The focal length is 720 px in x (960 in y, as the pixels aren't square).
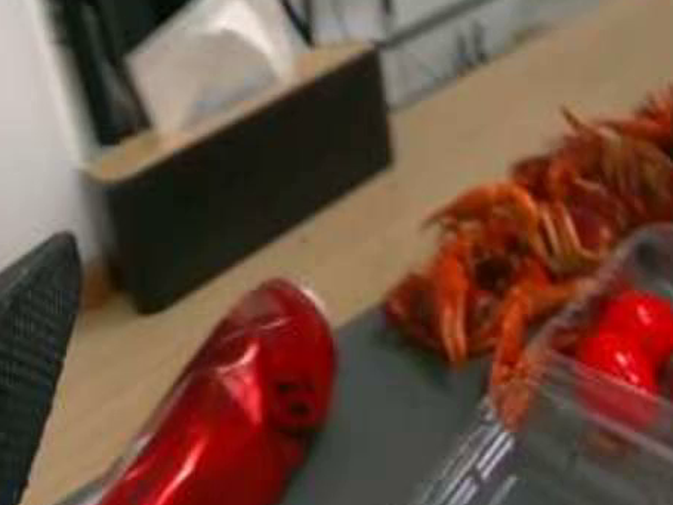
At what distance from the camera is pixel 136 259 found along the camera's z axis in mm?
481

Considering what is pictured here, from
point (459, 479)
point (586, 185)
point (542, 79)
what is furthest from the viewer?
point (542, 79)

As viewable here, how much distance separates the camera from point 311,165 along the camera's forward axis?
0.540m

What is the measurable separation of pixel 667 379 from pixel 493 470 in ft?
0.257

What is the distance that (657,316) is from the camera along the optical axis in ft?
1.005

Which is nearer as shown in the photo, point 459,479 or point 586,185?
point 459,479

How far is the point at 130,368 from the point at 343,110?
0.213 m

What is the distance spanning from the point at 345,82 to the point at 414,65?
8.330ft

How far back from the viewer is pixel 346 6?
2800 millimetres

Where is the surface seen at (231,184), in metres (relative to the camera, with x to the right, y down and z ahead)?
(-0.075, -0.036, 0.507)

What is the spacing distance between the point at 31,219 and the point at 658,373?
1.372 feet

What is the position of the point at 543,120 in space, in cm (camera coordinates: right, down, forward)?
(16.0, -7.8, 56.5)

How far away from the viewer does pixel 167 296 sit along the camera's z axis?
0.496m

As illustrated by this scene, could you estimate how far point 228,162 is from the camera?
0.502m

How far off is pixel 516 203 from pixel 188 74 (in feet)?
0.790

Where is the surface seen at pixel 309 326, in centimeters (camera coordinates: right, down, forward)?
(-1.3, 2.5, 33.7)

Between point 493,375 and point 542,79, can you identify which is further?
point 542,79

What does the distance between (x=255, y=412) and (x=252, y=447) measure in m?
0.011

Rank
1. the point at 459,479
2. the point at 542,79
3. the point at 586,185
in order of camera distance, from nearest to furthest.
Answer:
the point at 459,479, the point at 586,185, the point at 542,79

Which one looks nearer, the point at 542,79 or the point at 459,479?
the point at 459,479

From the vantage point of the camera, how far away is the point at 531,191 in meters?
0.431

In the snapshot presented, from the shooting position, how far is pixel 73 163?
525mm

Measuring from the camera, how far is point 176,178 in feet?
1.585
